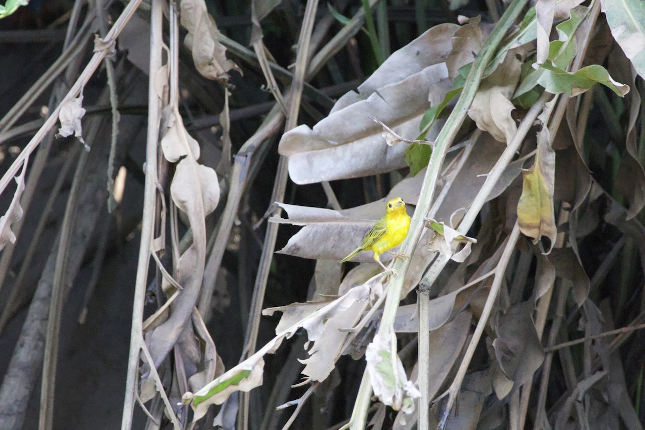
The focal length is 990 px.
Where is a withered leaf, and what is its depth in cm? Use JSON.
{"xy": [497, 100], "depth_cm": 110.7}
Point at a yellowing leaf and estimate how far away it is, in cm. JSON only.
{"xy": [539, 194], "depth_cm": 101.7}
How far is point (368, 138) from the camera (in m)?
1.18
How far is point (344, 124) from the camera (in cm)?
116.4
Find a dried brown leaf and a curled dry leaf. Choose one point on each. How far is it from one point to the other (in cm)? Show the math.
Dried brown leaf: at (379, 103), depth: about 119.2 cm
Curled dry leaf: at (196, 209), depth: about 111.8 cm
Difference across the image: about 24.8 cm
Depth difference = 119.2 - 111.8 = 7.4 cm
Distance = sqrt(difference across the image^2 + depth difference^2) = sqrt(24.8^2 + 7.4^2) = 25.9 cm
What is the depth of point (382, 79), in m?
1.23
